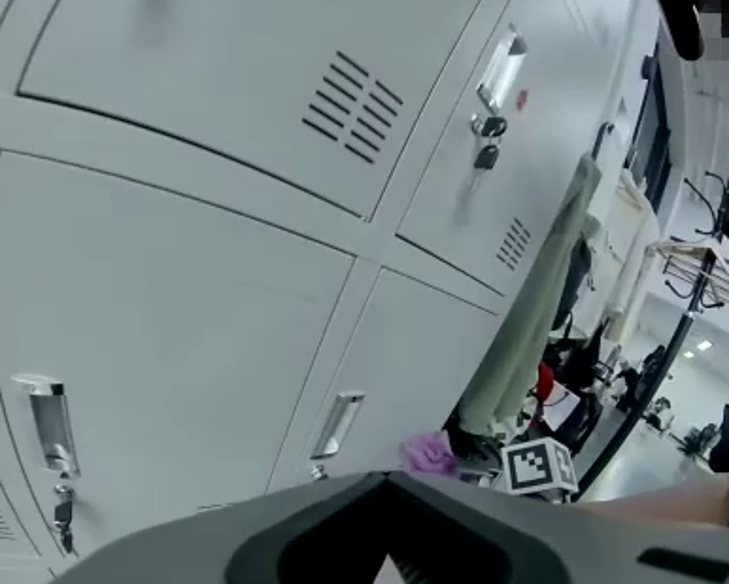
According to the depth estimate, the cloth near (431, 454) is 375 mm from the camera.
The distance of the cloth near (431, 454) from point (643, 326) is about 6513 mm.
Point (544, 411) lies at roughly 1524 mm from the camera.
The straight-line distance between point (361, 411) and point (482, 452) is 1056 mm.
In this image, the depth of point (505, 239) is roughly 362 mm.
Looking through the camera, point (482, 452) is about 1065 mm away.
